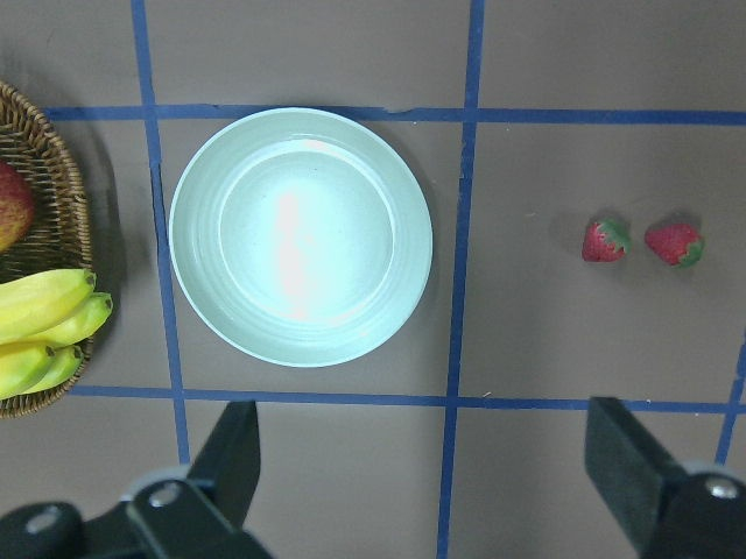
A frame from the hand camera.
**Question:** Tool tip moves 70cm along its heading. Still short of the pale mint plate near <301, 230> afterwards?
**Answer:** No.

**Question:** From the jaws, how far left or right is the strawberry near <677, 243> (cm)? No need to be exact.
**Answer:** 20cm to the right.

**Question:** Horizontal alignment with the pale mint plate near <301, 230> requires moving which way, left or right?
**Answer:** Left.

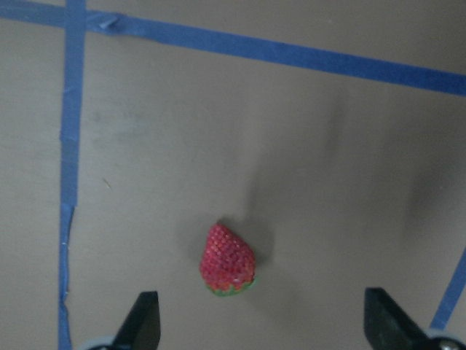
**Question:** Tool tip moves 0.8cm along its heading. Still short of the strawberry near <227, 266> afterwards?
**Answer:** Yes.

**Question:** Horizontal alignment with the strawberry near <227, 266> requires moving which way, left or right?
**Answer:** Left.

